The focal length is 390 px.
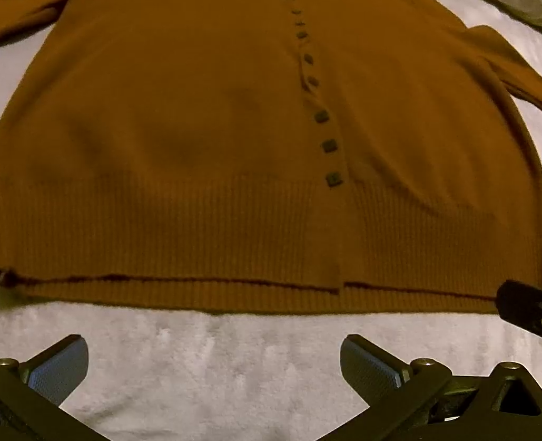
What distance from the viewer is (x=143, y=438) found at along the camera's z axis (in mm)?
172

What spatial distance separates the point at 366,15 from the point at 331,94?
19.1cm

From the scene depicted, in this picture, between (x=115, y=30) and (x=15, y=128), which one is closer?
(x=15, y=128)

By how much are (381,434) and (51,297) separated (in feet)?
0.636

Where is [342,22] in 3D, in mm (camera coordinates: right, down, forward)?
(84, -215, 386)

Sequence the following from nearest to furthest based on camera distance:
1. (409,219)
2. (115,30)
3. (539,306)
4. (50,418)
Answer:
(50,418), (539,306), (409,219), (115,30)

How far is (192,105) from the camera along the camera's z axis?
10.73 inches

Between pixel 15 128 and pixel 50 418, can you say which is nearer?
pixel 50 418

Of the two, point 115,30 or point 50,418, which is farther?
point 115,30

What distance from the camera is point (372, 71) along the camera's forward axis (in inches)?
13.38

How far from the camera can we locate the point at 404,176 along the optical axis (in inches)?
10.41

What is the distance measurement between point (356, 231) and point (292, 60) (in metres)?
0.166

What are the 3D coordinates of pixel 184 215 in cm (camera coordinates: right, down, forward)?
(-5.1, -0.3, 22.8)

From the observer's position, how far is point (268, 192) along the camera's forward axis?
9.66 inches

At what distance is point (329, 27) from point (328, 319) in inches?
11.76

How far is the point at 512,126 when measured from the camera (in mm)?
343

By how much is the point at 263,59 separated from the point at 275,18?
3.31 inches

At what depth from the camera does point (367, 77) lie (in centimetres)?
33.2

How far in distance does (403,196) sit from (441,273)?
0.191ft

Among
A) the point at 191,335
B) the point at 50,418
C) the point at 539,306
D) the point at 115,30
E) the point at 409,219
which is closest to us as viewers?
the point at 50,418

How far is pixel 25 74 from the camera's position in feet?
0.827

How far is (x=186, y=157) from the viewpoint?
0.248 meters

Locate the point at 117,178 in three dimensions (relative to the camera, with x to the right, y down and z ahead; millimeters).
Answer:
(-95, -27, 231)
